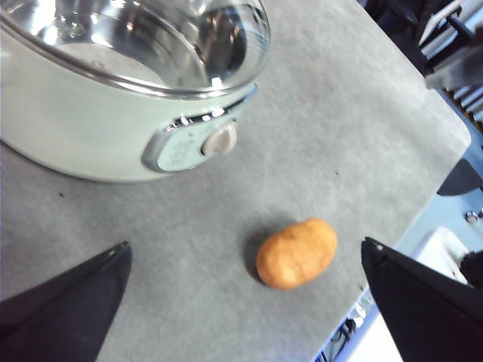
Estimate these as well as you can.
Distance from the claw tips to the lid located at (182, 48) is estimated at 0.327 m.
Centering the tool tip on the potato calls for a sideways translation of 0.049 m to the right.
Ignoring sideways offset, the potato is ahead of the fingertips along the approach axis by 0.172 m.
